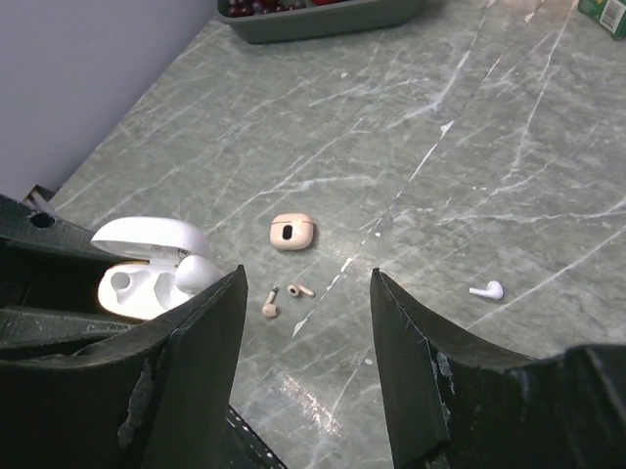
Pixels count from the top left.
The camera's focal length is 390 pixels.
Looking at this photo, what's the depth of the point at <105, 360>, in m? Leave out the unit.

0.063

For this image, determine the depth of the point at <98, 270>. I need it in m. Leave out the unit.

0.187

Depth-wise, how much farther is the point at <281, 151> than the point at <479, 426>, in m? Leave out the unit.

0.488

